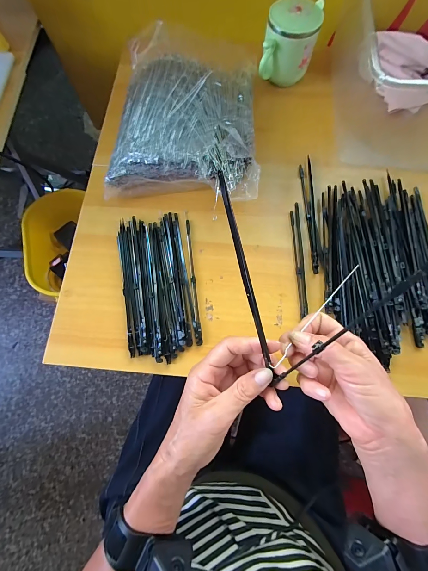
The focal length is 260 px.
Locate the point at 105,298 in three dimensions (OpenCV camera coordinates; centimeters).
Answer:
(-14.6, 1.7, 35.0)

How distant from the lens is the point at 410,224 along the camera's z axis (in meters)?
0.361

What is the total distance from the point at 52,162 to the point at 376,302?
1.188 meters

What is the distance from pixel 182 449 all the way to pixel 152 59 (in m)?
0.495

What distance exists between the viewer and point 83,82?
568 mm

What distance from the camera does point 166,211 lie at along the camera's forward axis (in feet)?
1.253

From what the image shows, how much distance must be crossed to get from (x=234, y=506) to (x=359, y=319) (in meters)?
0.273

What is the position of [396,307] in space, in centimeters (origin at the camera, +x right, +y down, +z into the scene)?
(22.0, 2.6, 31.3)

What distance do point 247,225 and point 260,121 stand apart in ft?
0.633

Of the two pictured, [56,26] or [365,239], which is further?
[56,26]

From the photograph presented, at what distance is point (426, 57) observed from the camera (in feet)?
1.317

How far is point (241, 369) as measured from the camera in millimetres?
261

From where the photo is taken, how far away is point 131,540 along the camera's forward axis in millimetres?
230

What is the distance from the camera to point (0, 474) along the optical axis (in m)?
0.736

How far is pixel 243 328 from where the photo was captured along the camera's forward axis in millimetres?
334

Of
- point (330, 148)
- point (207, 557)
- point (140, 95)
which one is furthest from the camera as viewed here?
point (330, 148)

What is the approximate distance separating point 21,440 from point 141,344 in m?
0.750

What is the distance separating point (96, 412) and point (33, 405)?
187mm

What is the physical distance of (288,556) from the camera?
26.0 cm

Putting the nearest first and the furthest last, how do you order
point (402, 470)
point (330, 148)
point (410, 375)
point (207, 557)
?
point (402, 470)
point (207, 557)
point (410, 375)
point (330, 148)

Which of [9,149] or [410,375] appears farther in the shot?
[9,149]

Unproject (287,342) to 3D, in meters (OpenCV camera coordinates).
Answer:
(0.070, 0.054, 0.246)

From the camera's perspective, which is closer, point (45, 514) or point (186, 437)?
point (186, 437)
